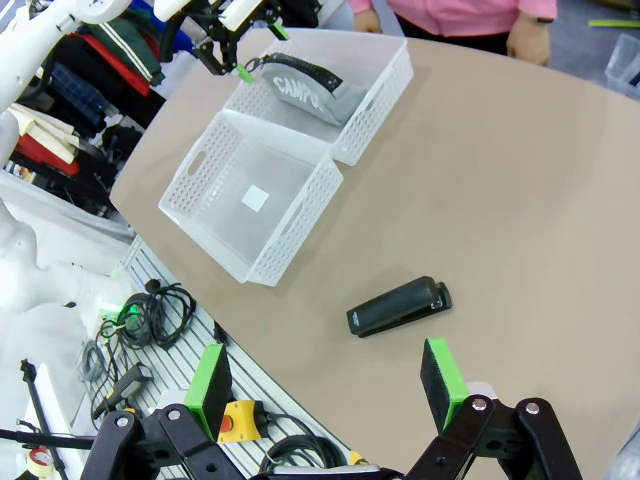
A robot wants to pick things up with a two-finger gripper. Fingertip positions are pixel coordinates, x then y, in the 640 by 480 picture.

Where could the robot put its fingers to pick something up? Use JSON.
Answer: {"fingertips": [[390, 280], [407, 337]]}

